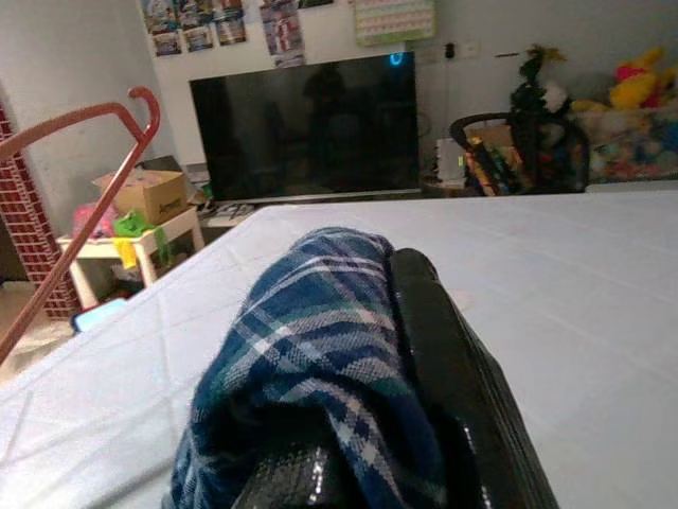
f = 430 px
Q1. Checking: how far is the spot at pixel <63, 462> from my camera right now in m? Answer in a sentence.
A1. The z-distance from the camera to the spot at pixel <63, 462> is 0.284m.

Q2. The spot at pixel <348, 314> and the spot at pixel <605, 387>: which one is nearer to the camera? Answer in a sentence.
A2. Depth-wise, of the spot at pixel <348, 314> and the spot at pixel <605, 387>, the nearer is the spot at pixel <348, 314>.

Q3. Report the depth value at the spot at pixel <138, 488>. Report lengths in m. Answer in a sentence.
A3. Looking through the camera, the spot at pixel <138, 488> is about 0.258m away.

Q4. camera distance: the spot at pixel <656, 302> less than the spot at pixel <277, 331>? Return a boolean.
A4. false

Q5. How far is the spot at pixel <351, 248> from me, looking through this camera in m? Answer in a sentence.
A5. The camera sees the spot at pixel <351, 248> at a depth of 0.080m.

